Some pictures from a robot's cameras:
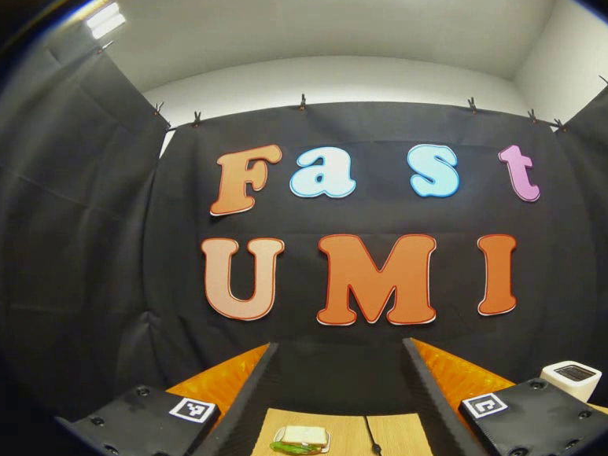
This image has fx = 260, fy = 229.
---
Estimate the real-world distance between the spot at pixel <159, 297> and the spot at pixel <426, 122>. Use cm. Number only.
133.2
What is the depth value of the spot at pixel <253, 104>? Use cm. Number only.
192.1
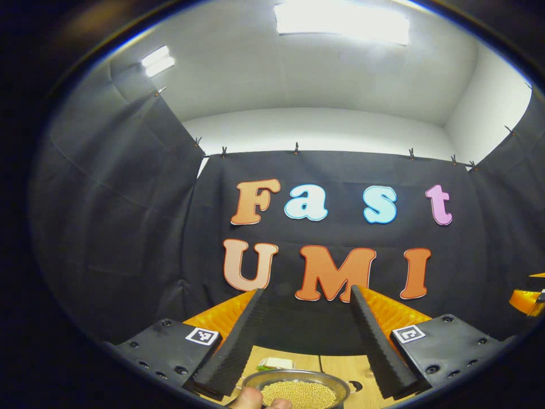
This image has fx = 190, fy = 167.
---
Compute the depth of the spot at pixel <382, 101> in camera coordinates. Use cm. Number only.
169.5
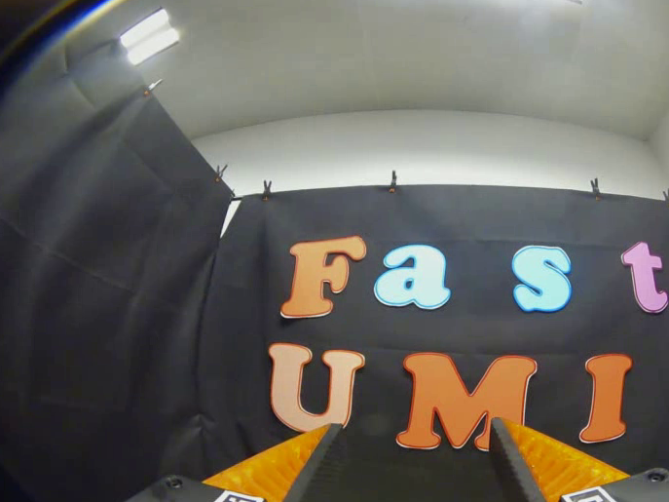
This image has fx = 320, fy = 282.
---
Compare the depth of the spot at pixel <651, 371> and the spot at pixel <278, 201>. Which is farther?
spot at pixel <278, 201>
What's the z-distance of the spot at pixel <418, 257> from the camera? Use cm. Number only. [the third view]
96.5
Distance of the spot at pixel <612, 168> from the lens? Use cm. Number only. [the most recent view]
150.9
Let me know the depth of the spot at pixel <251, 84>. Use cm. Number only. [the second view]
189.9
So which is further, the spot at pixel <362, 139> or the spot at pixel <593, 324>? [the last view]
spot at pixel <362, 139>
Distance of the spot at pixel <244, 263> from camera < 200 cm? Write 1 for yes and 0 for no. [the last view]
1
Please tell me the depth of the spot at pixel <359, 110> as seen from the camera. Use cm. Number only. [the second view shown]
201.0
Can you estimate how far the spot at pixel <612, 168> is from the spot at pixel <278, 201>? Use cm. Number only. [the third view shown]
224.0
